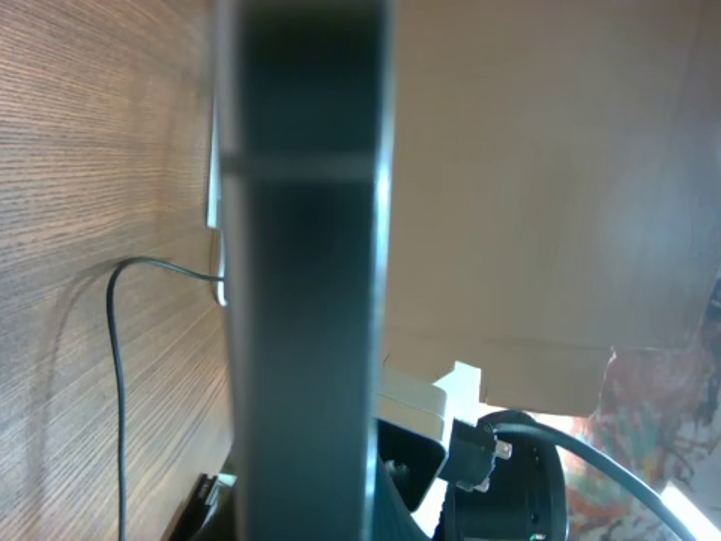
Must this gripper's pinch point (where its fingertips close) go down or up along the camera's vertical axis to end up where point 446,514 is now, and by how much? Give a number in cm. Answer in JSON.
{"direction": "down", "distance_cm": 8.8}

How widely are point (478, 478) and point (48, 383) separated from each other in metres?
0.219

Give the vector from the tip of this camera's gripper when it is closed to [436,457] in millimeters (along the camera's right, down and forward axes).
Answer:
(32, 25, 60)

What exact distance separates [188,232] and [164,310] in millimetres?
74

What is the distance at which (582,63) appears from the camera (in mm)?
805

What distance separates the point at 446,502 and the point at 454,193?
2.199ft

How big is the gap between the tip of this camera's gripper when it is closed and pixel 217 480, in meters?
0.584

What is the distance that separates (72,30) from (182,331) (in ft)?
0.905

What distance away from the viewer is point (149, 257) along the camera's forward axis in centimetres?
34.8

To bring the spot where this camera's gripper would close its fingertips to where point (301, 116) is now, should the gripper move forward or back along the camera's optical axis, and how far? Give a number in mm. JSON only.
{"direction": "back", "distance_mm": 49}

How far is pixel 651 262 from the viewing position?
892mm

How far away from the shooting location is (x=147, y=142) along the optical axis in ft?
1.058

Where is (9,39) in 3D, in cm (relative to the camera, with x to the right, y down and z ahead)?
(-14.4, -9.5, 18.7)

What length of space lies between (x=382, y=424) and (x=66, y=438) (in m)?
0.213

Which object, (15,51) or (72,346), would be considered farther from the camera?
(72,346)

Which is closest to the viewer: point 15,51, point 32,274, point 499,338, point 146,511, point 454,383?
point 454,383

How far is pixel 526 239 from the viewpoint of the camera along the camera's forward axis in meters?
0.877

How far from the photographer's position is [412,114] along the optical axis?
825 millimetres

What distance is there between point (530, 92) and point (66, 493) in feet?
2.696

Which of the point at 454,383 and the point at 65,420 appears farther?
the point at 65,420

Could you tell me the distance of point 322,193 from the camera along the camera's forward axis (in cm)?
4.8

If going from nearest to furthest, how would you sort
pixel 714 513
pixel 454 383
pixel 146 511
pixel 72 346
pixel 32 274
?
1. pixel 454 383
2. pixel 32 274
3. pixel 72 346
4. pixel 146 511
5. pixel 714 513

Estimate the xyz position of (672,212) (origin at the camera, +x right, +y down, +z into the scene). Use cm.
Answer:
(52.8, -9.8, 86.8)

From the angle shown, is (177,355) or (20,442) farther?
(177,355)

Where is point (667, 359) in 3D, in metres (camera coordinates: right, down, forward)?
(1.482, 0.434, 2.467)

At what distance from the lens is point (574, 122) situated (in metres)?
0.827

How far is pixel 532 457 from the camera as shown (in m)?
0.242
